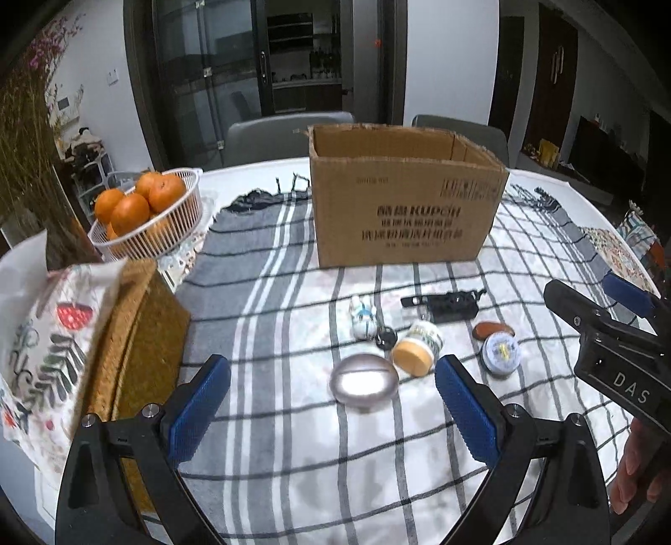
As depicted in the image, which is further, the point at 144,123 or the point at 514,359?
the point at 144,123

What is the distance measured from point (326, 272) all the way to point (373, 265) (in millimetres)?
61

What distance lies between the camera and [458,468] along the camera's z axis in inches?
6.65

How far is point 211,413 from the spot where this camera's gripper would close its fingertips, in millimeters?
68

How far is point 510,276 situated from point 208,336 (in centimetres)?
41.8

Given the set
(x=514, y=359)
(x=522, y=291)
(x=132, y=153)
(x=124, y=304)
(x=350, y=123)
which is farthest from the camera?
(x=132, y=153)

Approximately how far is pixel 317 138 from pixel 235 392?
0.338 m

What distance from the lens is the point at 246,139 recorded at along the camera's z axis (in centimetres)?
58.1

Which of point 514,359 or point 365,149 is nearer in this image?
point 514,359

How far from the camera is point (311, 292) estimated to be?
0.311 m

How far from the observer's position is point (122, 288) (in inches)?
7.87

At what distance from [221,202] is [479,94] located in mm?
1573

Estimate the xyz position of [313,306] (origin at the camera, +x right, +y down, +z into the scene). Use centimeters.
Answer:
(-2.2, 2.4, 29.7)

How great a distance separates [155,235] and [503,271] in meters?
0.541

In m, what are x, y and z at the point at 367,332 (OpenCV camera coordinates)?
(0.035, 0.047, 0.251)

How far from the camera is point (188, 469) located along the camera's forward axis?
0.559ft

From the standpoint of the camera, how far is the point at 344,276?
1.068 ft

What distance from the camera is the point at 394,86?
1.058 m

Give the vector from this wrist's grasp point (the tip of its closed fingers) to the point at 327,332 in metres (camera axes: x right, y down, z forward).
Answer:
(-0.005, 0.016, 0.143)

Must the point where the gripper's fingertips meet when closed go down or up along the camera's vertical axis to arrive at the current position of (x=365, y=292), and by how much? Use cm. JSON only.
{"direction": "up", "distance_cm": 2.6}

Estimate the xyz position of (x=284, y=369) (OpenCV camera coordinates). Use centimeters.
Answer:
(-4.8, 8.5, 24.6)

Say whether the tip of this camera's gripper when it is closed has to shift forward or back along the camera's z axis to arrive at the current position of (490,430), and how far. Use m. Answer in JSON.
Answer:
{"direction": "back", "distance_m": 0.071}

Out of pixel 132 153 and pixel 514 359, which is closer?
pixel 514 359

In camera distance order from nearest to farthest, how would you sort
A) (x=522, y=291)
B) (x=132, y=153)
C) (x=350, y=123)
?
1. (x=522, y=291)
2. (x=350, y=123)
3. (x=132, y=153)

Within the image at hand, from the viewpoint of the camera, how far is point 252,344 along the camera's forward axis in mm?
265

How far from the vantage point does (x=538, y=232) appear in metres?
0.394

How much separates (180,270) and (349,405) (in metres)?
0.311
